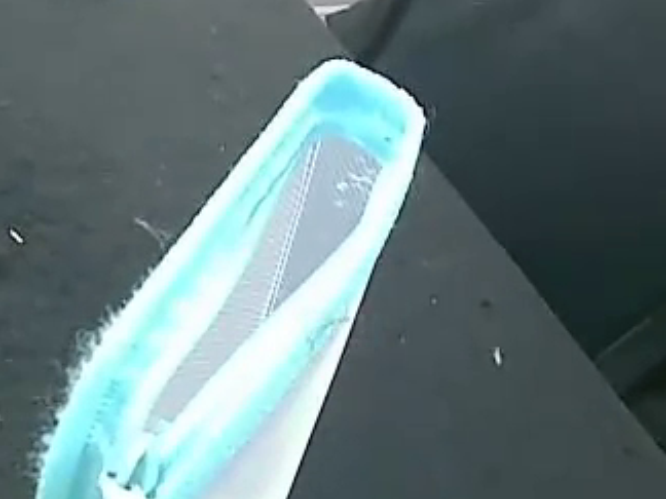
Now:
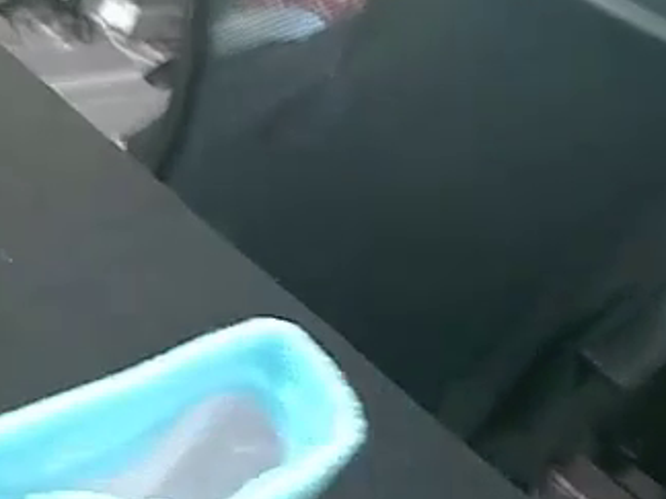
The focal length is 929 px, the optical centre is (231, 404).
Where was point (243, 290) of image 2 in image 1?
[443, 219]
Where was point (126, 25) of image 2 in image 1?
out of view
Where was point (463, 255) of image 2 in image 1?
out of view
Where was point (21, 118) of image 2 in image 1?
[255, 2]
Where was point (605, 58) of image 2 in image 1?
out of view
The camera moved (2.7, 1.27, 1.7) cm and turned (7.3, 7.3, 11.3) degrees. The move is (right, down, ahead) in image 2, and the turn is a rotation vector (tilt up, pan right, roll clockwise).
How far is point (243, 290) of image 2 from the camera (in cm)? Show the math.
Match in image 1: (443, 219)
Lens distortion: small
With the camera's turn undone = (443, 219) rotated by (-7.3, -7.3, -11.3) degrees = (292, 316)
Shift in x = 292 - 243 = 49 px
Pixels from centre = 292 - 231 = 61 px
Depth = (focal length * move right - pixels from centre * move ahead) / shift = (929 * 2.7 - 61 * 1.7) / 49 = (2508.3 - 103.7) / 49 = 2404.6 / 49 = 49.1 cm
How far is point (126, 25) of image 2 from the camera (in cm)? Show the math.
Match in image 1: out of view, so can't triangulate
Estimated depth ≈ 205.8 cm
